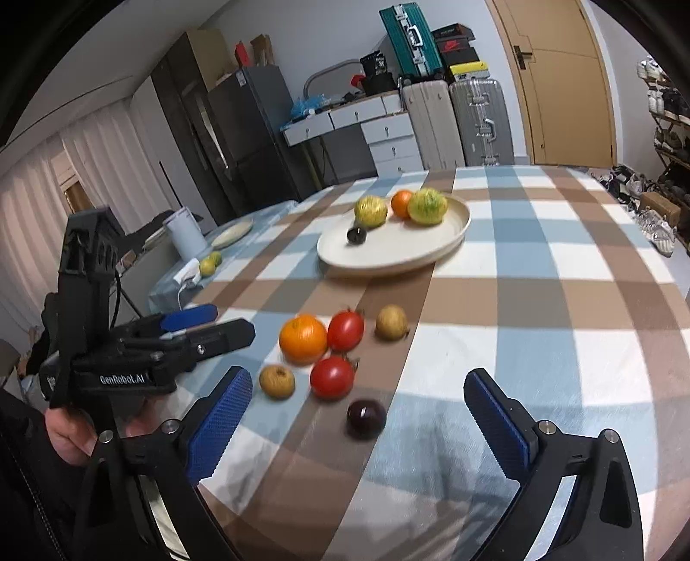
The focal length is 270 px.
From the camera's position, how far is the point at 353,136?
6.671 ft

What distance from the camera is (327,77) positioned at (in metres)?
1.669

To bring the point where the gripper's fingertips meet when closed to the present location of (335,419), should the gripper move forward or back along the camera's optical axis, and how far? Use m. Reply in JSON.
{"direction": "forward", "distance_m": 0.041}

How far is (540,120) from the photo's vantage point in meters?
1.373

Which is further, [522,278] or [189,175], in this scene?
[189,175]

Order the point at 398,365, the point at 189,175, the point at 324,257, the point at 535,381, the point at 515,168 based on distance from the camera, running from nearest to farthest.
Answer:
the point at 535,381 → the point at 398,365 → the point at 324,257 → the point at 515,168 → the point at 189,175

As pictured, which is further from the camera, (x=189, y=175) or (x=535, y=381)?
(x=189, y=175)

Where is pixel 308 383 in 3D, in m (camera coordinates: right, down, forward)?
(-0.039, 0.068, 0.202)

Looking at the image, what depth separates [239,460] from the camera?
0.159 metres

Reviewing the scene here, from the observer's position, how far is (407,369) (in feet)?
0.605

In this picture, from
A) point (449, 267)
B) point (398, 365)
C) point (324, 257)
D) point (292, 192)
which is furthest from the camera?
point (292, 192)

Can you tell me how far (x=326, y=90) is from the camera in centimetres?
176.7

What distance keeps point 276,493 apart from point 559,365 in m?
0.210

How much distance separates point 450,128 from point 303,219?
1444 mm

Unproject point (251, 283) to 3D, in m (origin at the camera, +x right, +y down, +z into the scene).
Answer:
(-0.160, -0.023, 0.378)

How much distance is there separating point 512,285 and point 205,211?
3343 millimetres

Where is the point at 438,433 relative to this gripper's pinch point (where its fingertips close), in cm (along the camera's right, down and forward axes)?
(4.8, 4.5, 1.1)

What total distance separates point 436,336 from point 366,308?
0.251ft

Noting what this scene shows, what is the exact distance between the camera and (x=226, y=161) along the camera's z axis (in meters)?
2.129

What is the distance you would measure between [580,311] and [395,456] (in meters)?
0.183

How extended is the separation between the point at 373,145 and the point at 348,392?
6.120 ft

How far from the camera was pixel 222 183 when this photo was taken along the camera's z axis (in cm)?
233.7

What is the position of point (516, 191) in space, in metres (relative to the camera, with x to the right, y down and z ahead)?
(0.263, -0.177, 0.355)

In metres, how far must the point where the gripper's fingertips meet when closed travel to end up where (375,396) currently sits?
0.058

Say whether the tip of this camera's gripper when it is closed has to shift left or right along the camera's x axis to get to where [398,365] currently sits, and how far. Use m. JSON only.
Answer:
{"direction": "right", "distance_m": 0.029}

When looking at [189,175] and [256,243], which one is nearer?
[256,243]

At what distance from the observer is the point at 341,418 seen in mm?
169
